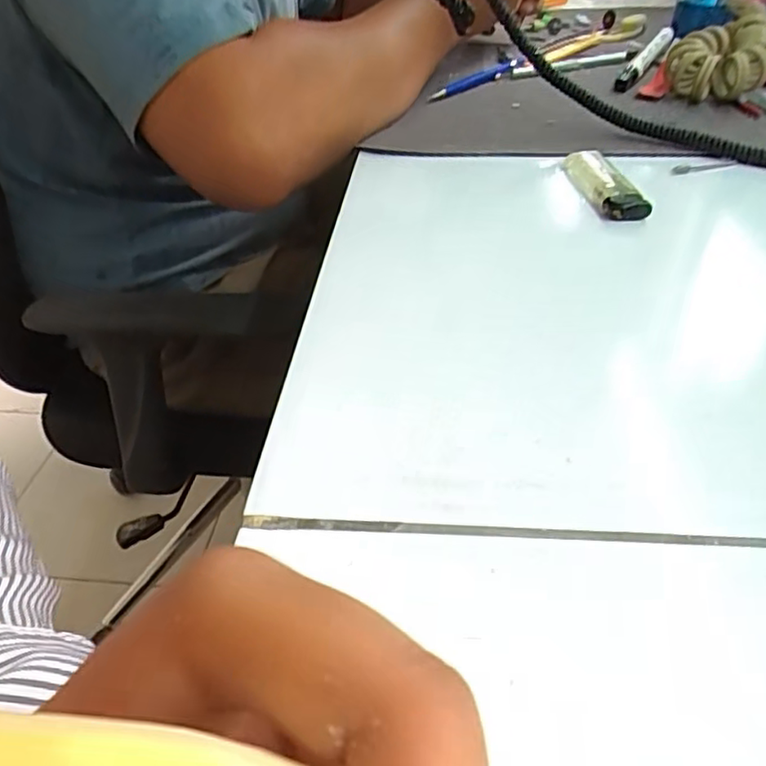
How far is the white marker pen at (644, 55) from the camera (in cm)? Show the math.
Opposite edges: (673, 29), (614, 91)
Real span across the line of sight ≈ 7.2 cm
Span in pixels = sqrt((673 - 614)^2 + (91 - 29)^2) = 86 px
Focal length ≈ 630 px
Distance = focal length * real span / span in pixels = 630 * 7.2 / 86 = 52.7 cm
